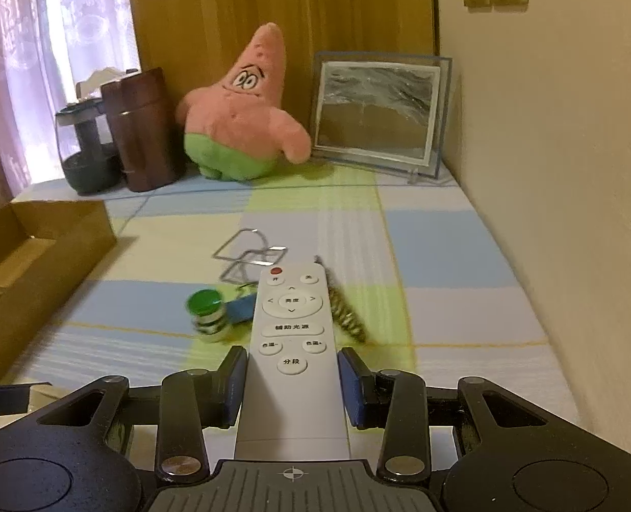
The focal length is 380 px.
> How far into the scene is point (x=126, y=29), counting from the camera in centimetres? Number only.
119.4
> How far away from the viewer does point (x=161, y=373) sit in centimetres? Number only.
26.8
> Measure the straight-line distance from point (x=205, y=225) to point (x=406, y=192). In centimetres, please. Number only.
26.5
